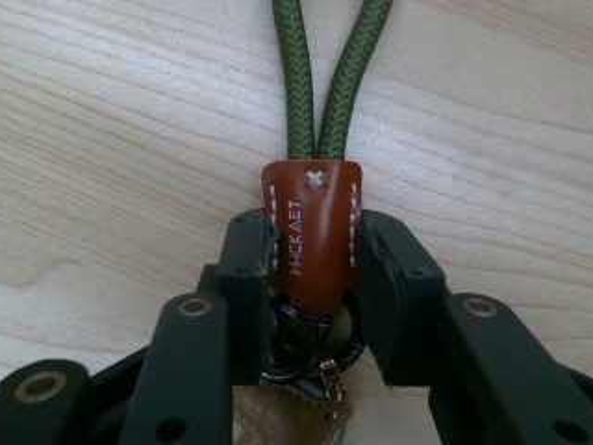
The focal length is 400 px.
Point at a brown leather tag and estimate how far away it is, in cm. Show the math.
Location: (310, 188)
Opposite edges: (311, 160), (311, 314)
Apparent size = 314 − 160 = 154 px
Physical size ≈ 3.3 cm
Depth = focal length × physical size / apparent size = 400 × 3.3 / 154 = 8.6 cm
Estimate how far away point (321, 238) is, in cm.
8.5
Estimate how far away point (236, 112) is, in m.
0.11
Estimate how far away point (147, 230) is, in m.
0.11
